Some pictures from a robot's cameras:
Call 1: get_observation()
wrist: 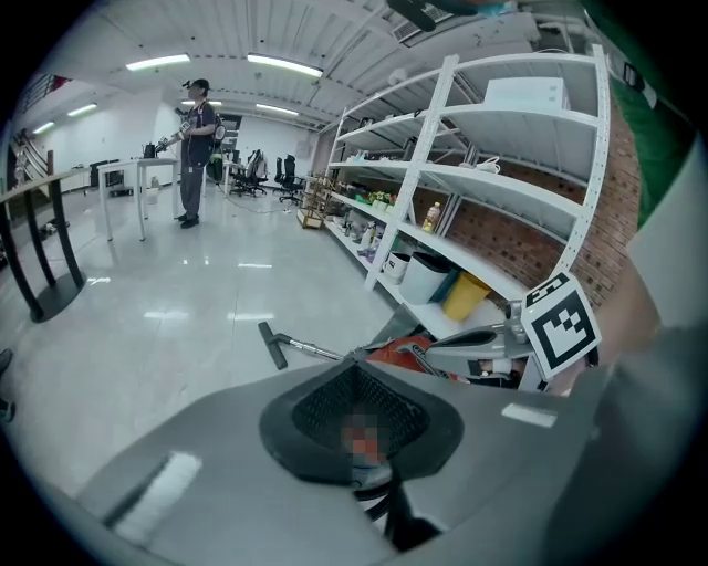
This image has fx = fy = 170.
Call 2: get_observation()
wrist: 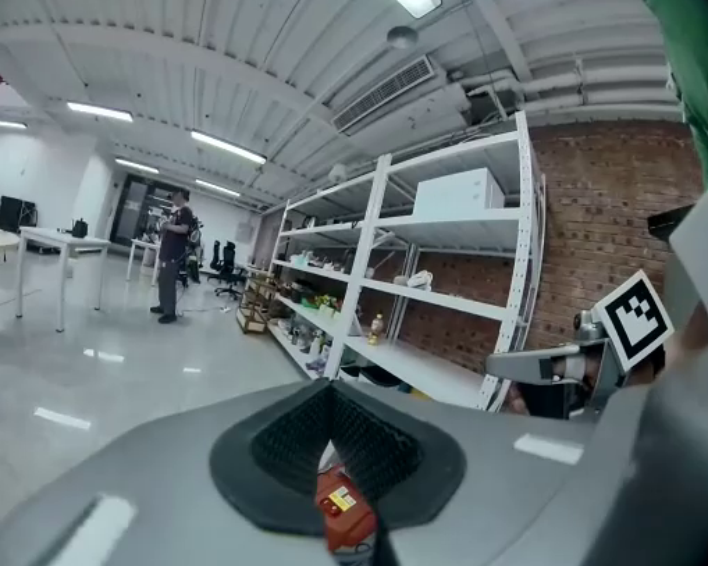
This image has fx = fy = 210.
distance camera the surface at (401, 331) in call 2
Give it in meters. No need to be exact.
1.8 m
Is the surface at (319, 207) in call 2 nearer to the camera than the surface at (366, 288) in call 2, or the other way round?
the surface at (366, 288) in call 2
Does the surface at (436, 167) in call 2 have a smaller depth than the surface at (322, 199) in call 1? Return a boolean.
true
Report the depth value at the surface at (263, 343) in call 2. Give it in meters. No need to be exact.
2.3 m
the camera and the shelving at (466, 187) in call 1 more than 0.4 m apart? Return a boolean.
true
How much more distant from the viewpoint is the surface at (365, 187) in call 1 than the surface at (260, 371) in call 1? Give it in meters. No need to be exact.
1.8 m
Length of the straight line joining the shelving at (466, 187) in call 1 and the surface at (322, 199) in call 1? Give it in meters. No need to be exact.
2.1 m
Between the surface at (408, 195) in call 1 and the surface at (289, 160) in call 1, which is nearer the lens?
the surface at (408, 195) in call 1
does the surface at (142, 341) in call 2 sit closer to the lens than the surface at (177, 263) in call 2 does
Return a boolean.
true
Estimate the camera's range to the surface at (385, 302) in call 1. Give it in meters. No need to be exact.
1.3 m
